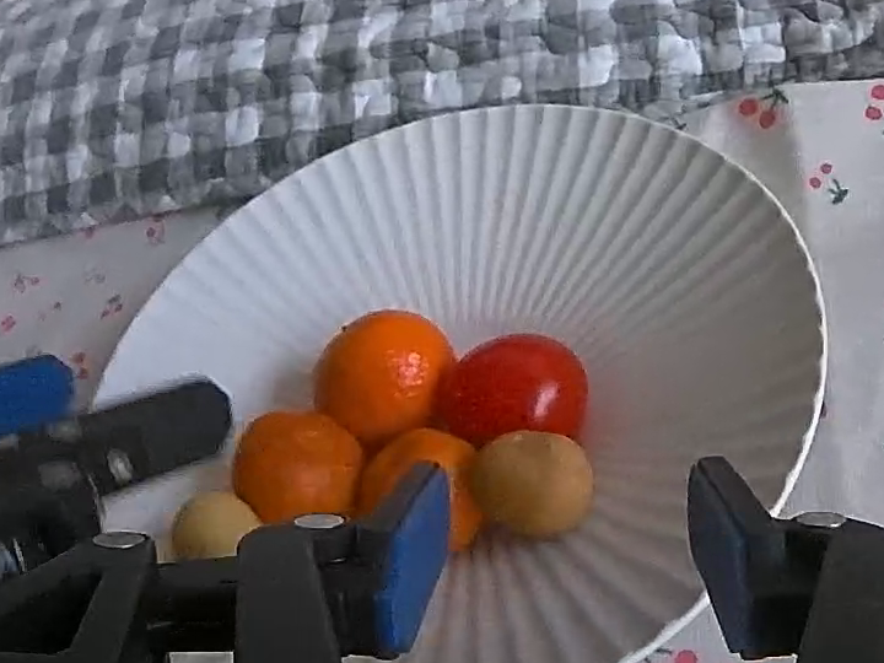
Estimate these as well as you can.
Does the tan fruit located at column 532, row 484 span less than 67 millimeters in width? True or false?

True.

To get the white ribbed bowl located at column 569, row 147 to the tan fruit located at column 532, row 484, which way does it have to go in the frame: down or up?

Down.

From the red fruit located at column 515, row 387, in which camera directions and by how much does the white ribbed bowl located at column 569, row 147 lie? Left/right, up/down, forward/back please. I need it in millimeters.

14 millimeters right, 69 millimeters up, 63 millimeters forward.

